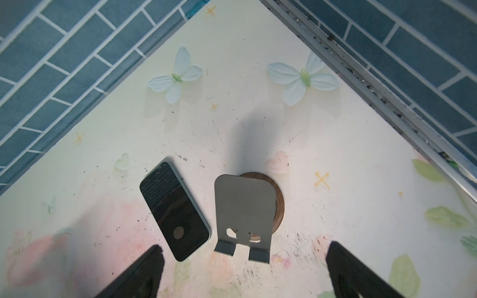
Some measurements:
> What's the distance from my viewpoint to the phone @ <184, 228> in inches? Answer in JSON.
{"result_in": 10.7}
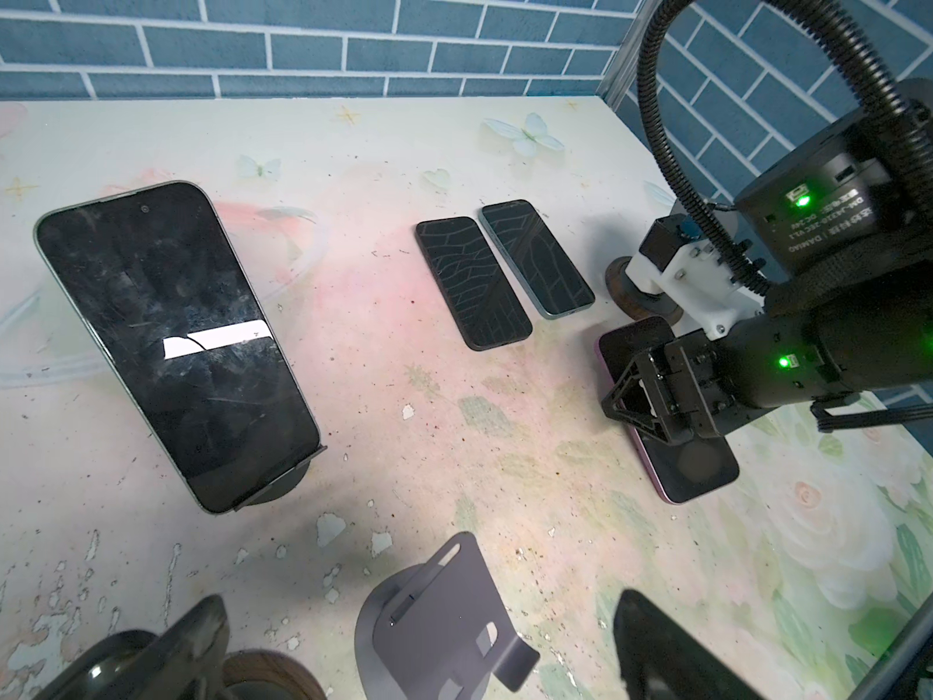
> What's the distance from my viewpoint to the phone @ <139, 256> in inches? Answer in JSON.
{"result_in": 7.1}
